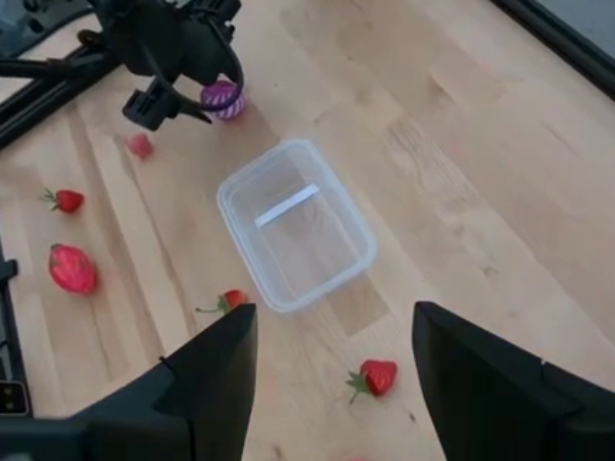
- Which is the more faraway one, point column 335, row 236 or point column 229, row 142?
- Point column 229, row 142.
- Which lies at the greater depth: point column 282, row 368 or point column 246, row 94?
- Point column 246, row 94.
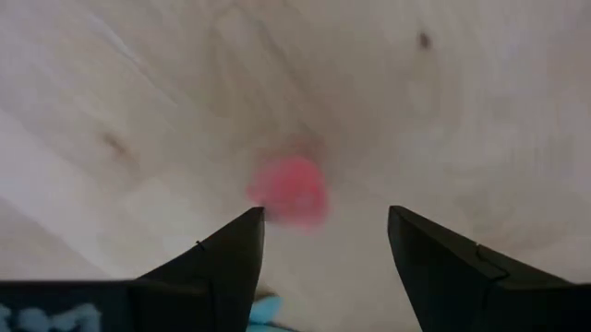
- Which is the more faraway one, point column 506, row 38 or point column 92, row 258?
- Point column 92, row 258.
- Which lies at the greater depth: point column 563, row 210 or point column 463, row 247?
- Point column 563, row 210.
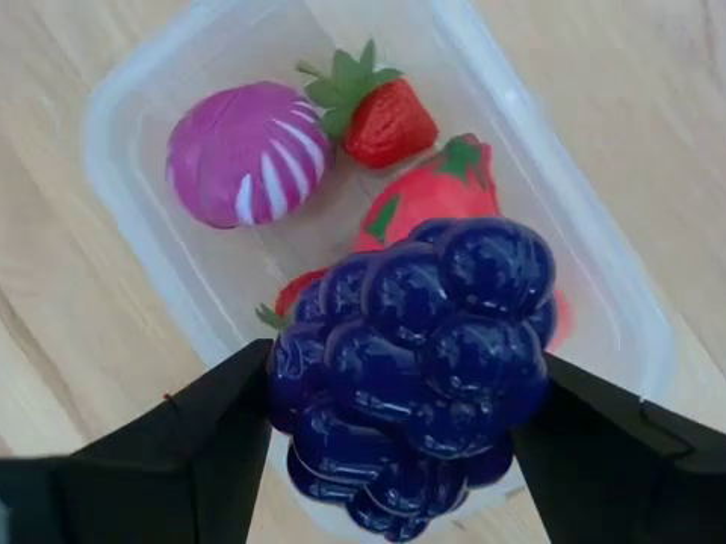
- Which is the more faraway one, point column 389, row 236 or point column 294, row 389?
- Point column 389, row 236.
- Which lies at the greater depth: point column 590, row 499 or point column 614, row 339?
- Point column 614, row 339.
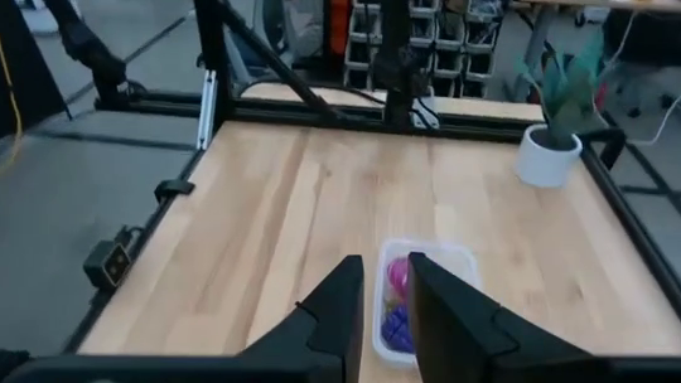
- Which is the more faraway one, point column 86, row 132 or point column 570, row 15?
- Point column 570, row 15.
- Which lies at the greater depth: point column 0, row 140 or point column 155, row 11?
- Point column 155, row 11.
